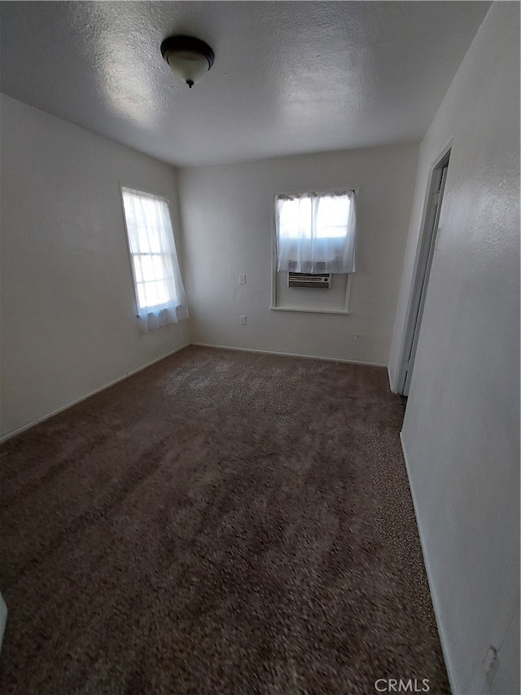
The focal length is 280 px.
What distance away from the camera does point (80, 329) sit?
260 centimetres

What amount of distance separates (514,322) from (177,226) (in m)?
3.85

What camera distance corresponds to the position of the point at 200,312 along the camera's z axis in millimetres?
4133

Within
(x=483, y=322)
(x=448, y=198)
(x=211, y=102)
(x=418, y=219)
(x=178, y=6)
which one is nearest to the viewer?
(x=483, y=322)

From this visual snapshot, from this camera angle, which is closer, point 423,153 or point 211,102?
point 211,102

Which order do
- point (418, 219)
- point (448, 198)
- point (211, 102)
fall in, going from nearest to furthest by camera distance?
point (448, 198), point (211, 102), point (418, 219)

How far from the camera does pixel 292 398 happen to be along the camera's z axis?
2729mm

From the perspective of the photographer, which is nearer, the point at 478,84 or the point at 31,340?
the point at 478,84

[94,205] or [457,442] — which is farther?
[94,205]

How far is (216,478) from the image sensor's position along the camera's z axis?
175 cm

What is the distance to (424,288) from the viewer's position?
234 centimetres

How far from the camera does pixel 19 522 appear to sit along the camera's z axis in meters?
1.46

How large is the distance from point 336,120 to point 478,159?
1.59 m

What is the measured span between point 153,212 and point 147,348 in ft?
5.34

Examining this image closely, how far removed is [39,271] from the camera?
2209mm

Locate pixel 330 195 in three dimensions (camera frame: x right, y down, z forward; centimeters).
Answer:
(78, -171, 312)

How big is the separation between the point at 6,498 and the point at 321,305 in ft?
10.8

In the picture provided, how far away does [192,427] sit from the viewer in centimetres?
229

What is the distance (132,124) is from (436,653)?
3.65 meters

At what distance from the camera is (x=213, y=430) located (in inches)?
88.4

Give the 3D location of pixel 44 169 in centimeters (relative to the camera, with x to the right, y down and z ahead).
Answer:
(-169, -139, 216)

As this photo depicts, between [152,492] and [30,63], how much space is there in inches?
101

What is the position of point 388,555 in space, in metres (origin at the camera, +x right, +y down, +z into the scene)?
(0.60, 0.97, 1.30)
